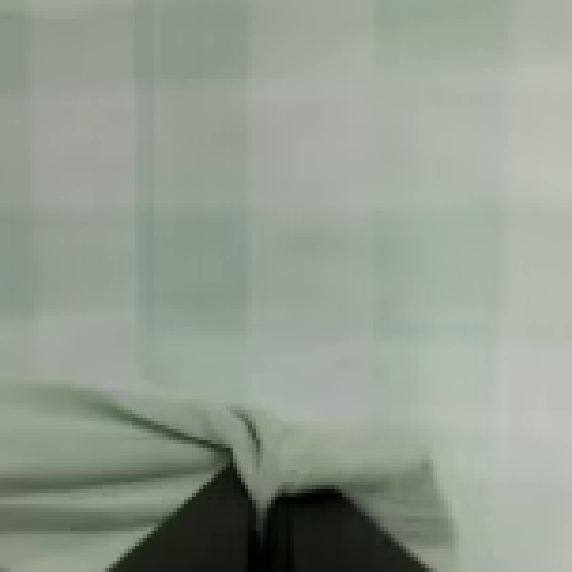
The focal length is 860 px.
Q1. Give me the range from the camera to the surface at [287, 468]. In centimeters, please. Don't use digits.
A1. Eighteen centimetres

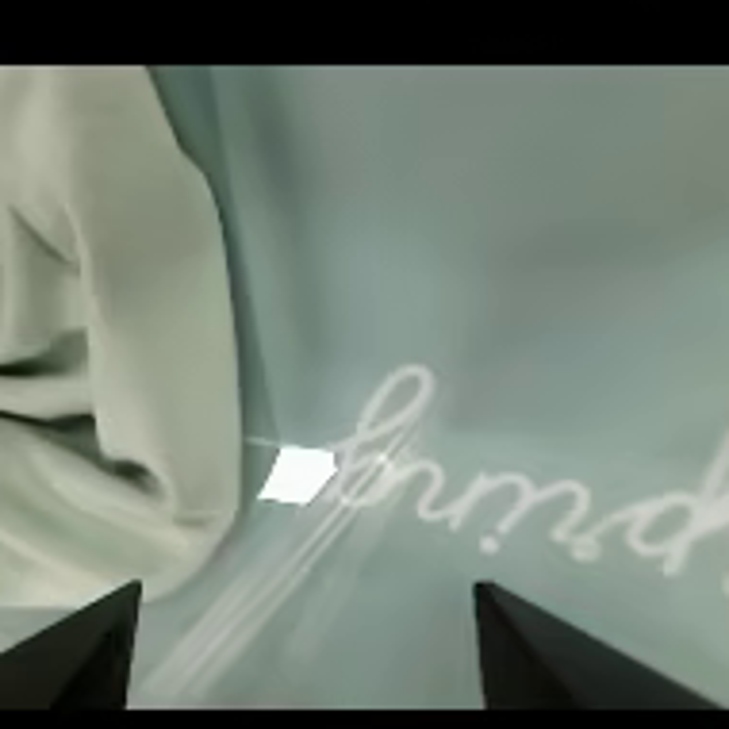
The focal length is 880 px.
Q2. Give me the range from the camera to the surface at [581, 393]. In centimeters, please. Don't use digits.
A2. Eighteen centimetres

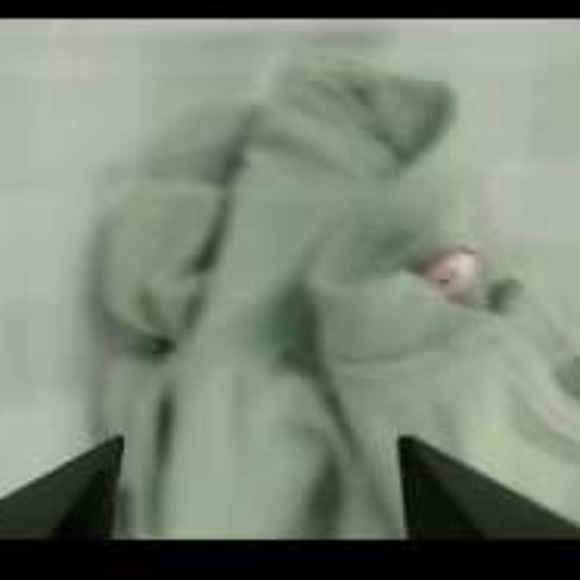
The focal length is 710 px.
Q3. Give me the range from the camera to the surface at [150, 54]. In centimeters, please. Don't use digits.
A3. Twenty-seven centimetres

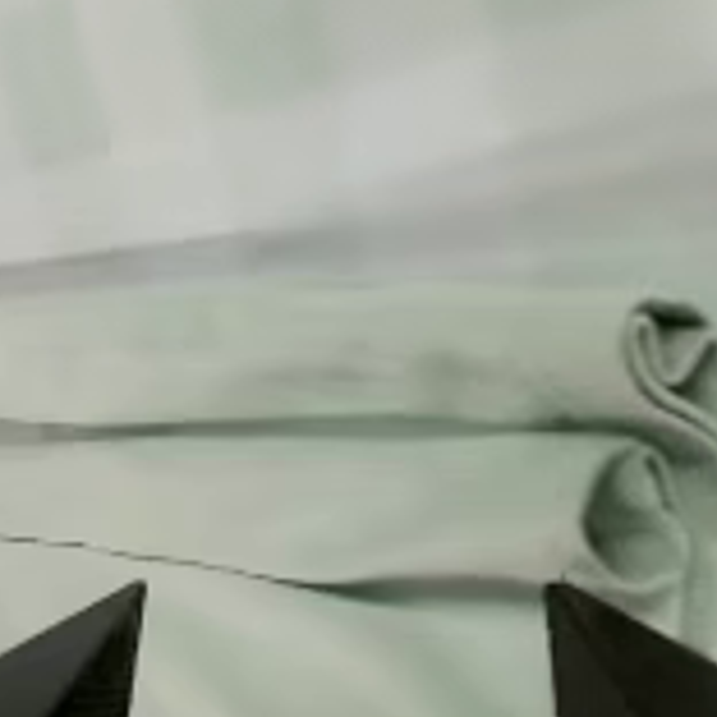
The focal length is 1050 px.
Q4. Give me the range from the camera to the surface at [112, 103]. In centimeters, please. Don't use digits.
A4. Twenty-seven centimetres

